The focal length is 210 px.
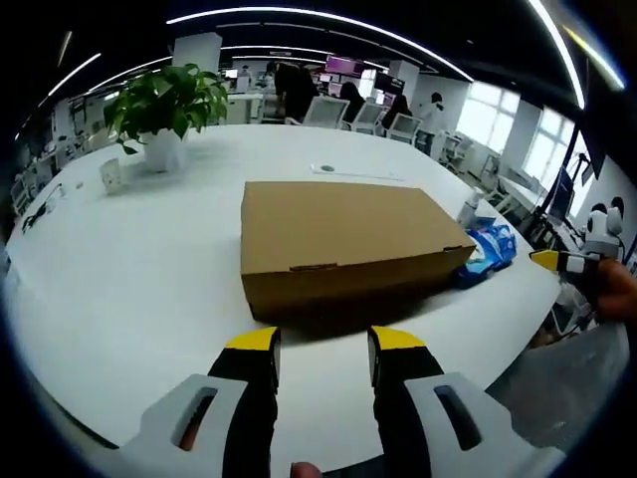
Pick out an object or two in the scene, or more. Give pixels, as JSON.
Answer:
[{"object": "big white table", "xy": [129, 289]}]

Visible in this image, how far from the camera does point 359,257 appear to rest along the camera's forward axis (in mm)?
189

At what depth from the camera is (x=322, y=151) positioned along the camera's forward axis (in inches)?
26.93

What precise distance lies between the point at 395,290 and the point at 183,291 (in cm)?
27.1

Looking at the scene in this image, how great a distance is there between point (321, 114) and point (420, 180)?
1.677 meters

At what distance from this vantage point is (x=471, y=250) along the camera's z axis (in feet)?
0.802

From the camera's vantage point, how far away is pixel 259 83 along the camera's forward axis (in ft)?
14.516

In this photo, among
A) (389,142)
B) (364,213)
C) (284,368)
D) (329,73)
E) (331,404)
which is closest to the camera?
(331,404)

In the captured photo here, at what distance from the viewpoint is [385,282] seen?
0.221 meters

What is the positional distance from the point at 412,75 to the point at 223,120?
564.6cm

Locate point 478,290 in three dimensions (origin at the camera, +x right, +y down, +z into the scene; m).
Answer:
(0.277, 0.096, 0.300)

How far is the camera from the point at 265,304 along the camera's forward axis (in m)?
0.193

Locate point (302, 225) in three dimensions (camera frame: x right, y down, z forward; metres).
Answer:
(-0.024, -0.012, 0.212)

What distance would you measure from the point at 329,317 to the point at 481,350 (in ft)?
0.764

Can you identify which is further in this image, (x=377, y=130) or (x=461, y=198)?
(x=377, y=130)

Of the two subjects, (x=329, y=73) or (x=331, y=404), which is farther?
(x=329, y=73)

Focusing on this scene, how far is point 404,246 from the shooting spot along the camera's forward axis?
21.2 centimetres

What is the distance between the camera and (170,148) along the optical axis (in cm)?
40.6
